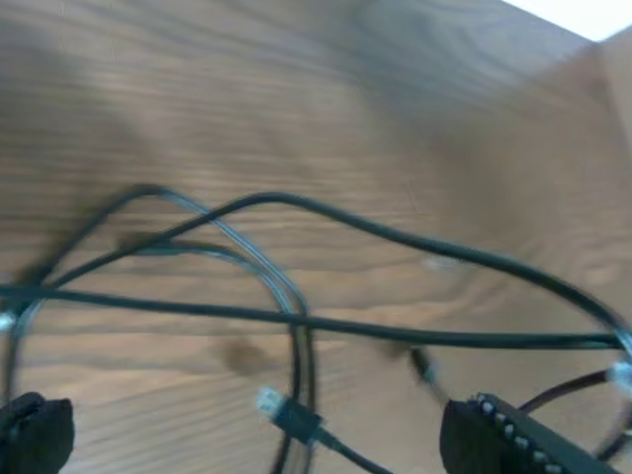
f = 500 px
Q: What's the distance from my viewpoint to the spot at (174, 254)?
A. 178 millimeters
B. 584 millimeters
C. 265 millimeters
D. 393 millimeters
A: C. 265 millimeters
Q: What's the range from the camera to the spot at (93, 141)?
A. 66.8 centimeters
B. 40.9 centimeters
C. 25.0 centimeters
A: C. 25.0 centimeters
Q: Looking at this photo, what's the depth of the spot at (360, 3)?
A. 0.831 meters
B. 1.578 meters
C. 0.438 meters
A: C. 0.438 meters
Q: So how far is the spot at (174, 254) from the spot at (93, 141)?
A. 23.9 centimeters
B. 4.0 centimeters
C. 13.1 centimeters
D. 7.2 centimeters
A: D. 7.2 centimeters
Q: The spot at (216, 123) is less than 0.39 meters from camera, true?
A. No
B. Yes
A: B. Yes
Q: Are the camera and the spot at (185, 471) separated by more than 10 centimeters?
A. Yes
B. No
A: A. Yes
